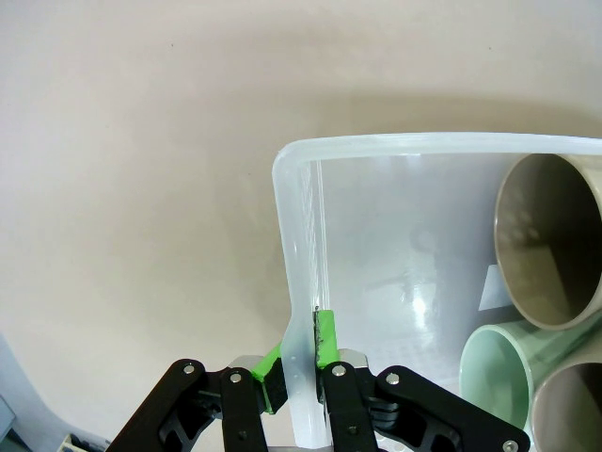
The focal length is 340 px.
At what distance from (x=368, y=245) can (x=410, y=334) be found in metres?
0.08

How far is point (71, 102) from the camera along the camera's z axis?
18.6 centimetres

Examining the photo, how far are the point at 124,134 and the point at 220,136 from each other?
67 millimetres

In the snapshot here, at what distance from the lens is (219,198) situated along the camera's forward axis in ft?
0.67

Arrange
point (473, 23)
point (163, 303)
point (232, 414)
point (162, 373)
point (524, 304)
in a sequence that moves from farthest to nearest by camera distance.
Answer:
1. point (162, 373)
2. point (163, 303)
3. point (524, 304)
4. point (473, 23)
5. point (232, 414)

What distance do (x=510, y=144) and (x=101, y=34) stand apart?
0.763 feet

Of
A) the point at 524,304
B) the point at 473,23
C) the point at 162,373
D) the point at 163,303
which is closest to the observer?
the point at 473,23

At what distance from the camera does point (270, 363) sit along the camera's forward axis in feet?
0.38

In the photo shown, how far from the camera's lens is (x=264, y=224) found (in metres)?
0.21

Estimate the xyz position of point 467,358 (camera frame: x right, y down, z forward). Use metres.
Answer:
(0.122, 0.093, 0.216)

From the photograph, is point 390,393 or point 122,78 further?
point 122,78

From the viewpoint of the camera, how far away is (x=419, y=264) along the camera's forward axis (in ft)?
0.68

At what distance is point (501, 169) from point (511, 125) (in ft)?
0.09

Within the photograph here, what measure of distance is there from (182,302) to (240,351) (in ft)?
0.19

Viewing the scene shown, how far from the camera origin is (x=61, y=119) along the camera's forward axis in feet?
0.63

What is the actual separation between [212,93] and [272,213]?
79 mm

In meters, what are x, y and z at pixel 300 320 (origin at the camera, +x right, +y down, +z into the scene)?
(0.000, 0.032, 0.120)

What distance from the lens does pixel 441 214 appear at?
0.635 ft

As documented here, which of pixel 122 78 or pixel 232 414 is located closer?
pixel 232 414

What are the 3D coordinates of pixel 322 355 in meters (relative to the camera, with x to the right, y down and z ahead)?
(0.008, 0.044, 0.116)

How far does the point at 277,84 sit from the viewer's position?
0.17 meters

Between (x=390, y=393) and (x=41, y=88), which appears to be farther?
(x=41, y=88)

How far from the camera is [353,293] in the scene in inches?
8.65
